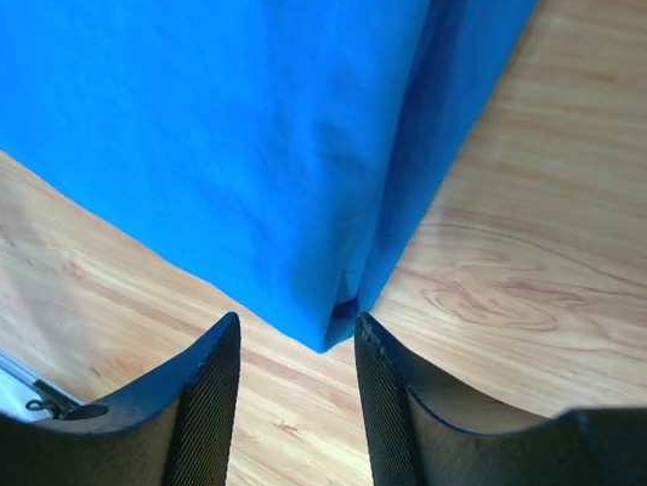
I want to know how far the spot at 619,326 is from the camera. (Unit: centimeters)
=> 14.5 centimeters.
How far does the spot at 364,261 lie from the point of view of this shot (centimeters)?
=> 15.6 centimeters.
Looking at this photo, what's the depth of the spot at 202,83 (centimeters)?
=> 14.4 centimeters.
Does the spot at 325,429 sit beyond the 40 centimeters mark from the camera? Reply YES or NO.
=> NO.
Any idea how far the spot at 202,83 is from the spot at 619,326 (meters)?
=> 0.147 meters.
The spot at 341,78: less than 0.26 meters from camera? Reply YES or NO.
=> YES.
